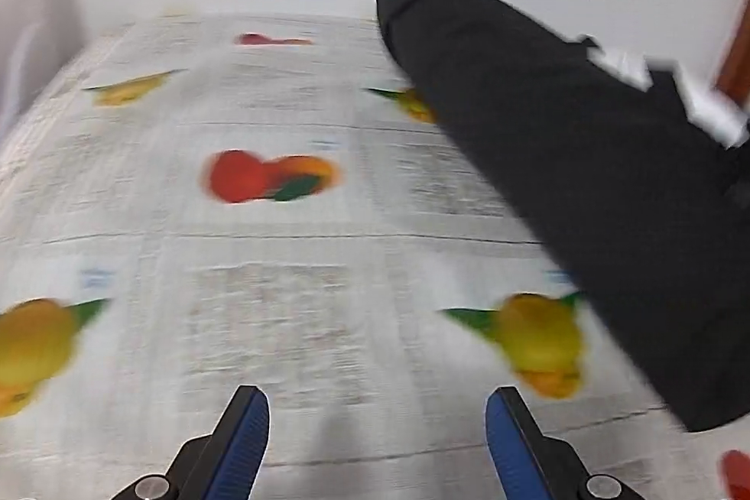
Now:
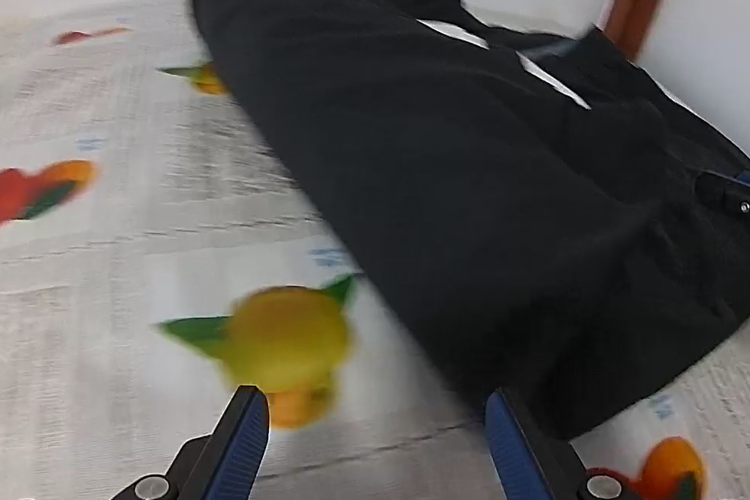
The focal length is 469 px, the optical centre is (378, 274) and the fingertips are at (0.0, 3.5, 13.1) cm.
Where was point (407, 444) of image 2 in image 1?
[632, 416]
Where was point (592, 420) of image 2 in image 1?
[737, 412]
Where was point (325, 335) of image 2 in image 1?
[564, 334]
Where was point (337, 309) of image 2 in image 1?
[569, 316]
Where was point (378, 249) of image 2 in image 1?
[594, 272]
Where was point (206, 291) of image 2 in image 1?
[475, 289]
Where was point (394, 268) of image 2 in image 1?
[606, 288]
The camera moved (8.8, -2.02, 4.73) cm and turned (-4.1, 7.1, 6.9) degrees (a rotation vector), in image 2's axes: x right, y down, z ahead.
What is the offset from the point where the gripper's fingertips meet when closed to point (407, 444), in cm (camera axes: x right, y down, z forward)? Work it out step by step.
Same point in image 1: (632, 416)
Lens distortion: too large to triangulate
Estimated depth ≈ 15.6 cm
Right of the camera ≈ 1.0 cm
Down from the camera ≈ 5.9 cm
From the fingertips = (right, down, depth) − fingertips = (1.0, 5.9, 15.6) − (0.0, 3.5, 13.1) = (1.0, 2.4, 2.5) cm
Would closing now pinch that exact spot? no
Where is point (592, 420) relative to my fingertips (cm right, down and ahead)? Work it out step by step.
Same point in image 1: (737, 412)
Lens distortion: too large to triangulate
Estimated depth ≈ 16.1 cm
Right of the camera ≈ 8.2 cm
Down from the camera ≈ 5.6 cm
From the fingertips = (right, down, depth) − fingertips = (8.2, 5.6, 16.1) − (0.0, 3.5, 13.1) = (8.2, 2.1, 3.0) cm
Would closing now pinch that exact spot? no
